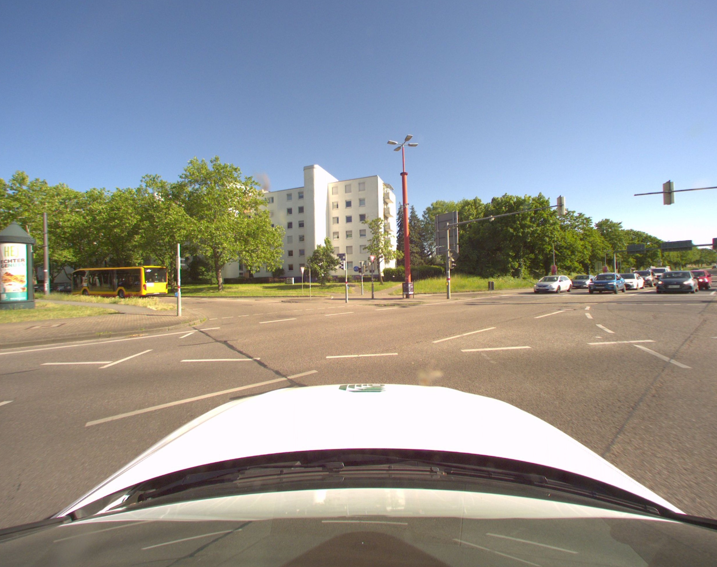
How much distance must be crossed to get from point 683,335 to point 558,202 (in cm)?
1327

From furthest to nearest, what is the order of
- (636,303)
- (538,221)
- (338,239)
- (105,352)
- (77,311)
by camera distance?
(338,239) > (538,221) > (77,311) > (636,303) > (105,352)

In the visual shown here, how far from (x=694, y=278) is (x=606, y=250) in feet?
157

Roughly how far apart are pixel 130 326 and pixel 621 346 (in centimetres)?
1542

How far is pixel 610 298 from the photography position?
16.6 m

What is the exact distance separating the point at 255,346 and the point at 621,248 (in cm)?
9635

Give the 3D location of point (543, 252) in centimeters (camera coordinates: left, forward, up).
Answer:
(-2918, 4429, 482)

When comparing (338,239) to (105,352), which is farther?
(338,239)

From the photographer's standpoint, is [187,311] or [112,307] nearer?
[187,311]

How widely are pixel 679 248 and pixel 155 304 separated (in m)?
86.7

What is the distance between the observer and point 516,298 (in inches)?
735

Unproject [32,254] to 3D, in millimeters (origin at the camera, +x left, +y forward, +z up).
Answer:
(20380, 17520, 1810)

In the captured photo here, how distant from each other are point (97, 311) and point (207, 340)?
13442mm

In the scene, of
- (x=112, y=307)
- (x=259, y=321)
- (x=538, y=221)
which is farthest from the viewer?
(x=538, y=221)

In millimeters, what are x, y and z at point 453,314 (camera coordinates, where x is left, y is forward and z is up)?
(-4024, 11986, -1286)

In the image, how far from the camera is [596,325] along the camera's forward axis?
817cm

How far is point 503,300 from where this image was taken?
17.7 meters

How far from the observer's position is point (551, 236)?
122 ft

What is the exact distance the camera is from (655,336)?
6.52 metres

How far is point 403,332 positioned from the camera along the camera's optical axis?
27.1 ft

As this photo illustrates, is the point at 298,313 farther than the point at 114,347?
Yes

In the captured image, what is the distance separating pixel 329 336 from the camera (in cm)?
806

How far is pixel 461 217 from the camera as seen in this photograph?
195 ft
